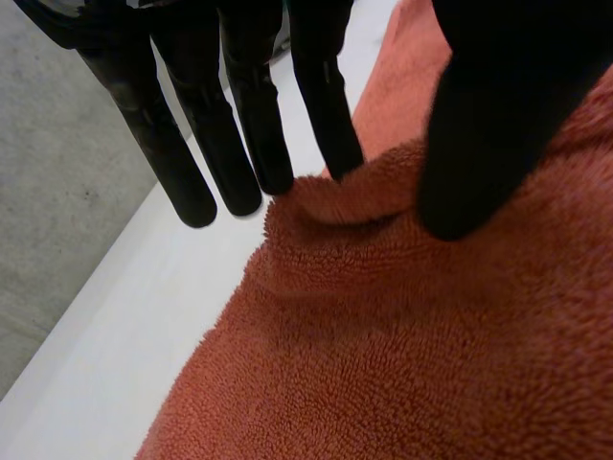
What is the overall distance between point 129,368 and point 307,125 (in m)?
0.241

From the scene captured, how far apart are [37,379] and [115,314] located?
0.477 ft

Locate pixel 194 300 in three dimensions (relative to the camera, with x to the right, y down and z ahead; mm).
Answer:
(-79, 47, 263)

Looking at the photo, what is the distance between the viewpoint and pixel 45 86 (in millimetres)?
603

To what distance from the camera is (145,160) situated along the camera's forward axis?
70.4 centimetres

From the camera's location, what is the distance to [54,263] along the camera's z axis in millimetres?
545

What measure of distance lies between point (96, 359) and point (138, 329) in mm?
59

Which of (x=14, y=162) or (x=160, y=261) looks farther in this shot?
(x=14, y=162)

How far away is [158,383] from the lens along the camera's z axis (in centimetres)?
22.5

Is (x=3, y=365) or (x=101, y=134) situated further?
(x=101, y=134)

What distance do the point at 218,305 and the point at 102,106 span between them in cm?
59.8

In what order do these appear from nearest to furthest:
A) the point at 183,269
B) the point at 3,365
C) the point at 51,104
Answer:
1. the point at 183,269
2. the point at 3,365
3. the point at 51,104

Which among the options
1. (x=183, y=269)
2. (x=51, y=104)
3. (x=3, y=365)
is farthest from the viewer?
(x=51, y=104)

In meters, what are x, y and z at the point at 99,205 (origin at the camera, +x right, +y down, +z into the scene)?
(-0.344, -0.046, 0.617)

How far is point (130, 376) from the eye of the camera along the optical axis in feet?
0.835

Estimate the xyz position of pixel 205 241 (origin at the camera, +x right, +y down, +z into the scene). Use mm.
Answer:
(-87, 8, 322)

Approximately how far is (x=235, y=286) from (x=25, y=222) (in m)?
0.462

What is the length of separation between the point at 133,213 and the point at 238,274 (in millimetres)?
495

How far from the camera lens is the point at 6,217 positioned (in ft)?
1.692

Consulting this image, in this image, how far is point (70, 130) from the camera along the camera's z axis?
614mm

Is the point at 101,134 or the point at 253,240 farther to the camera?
the point at 101,134

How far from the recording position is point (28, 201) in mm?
541

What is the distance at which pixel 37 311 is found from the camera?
1.682 feet
